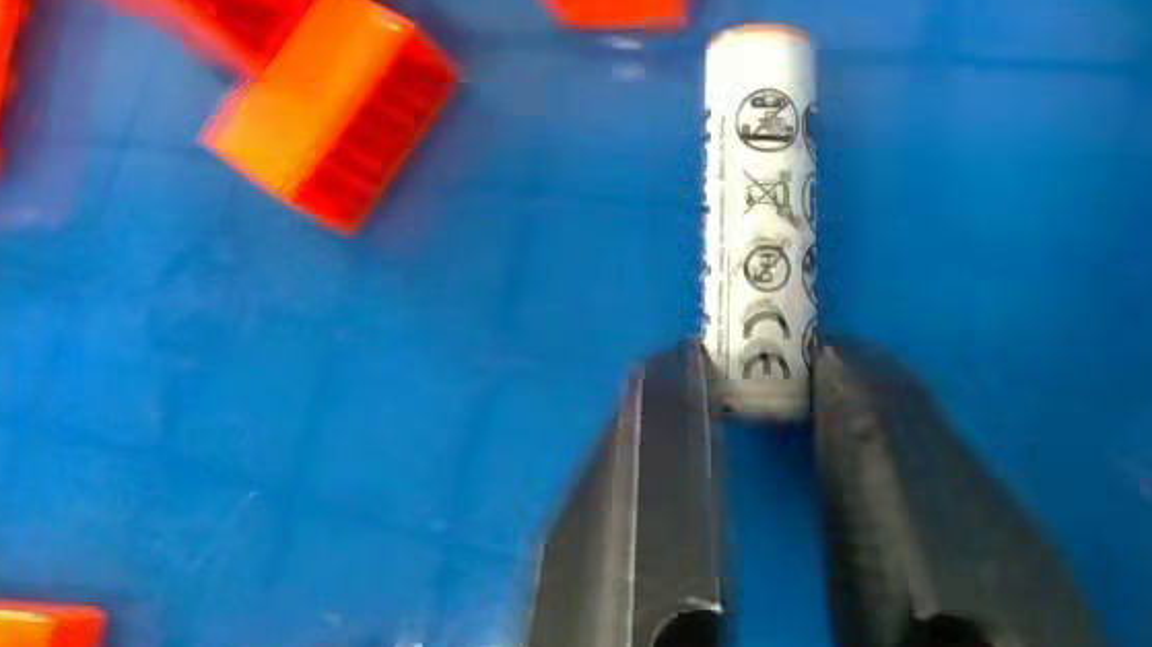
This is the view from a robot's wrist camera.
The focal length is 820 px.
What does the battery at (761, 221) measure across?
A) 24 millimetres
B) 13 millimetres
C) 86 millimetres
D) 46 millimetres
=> B
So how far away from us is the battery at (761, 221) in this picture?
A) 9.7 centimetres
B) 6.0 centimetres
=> A
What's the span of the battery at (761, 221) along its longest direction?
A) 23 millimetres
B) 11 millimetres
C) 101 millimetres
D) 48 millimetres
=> D
